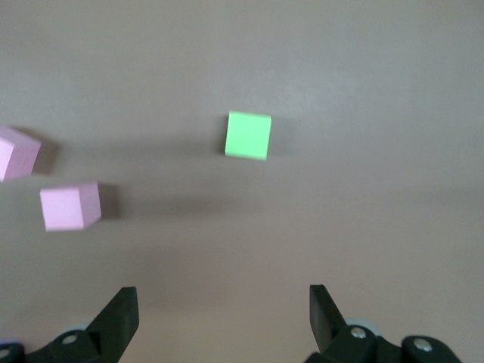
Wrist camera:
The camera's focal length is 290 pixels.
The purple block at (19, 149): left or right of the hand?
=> left
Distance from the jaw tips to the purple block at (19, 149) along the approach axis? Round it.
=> about 29 cm
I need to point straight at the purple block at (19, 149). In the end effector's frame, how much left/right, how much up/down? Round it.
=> left by 33 cm, up by 8 cm
